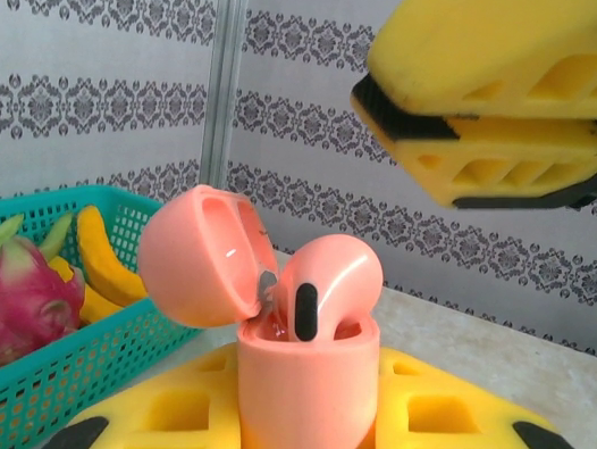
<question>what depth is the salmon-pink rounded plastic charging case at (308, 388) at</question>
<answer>The camera depth at the salmon-pink rounded plastic charging case at (308, 388) is 58 mm.</answer>
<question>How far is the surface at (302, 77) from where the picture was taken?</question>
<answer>In this image, the depth of the surface at (302, 77) is roughly 741 mm.</answer>
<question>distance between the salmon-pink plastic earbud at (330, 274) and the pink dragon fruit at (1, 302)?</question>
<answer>The salmon-pink plastic earbud at (330, 274) and the pink dragon fruit at (1, 302) sit about 359 mm from each other.</answer>
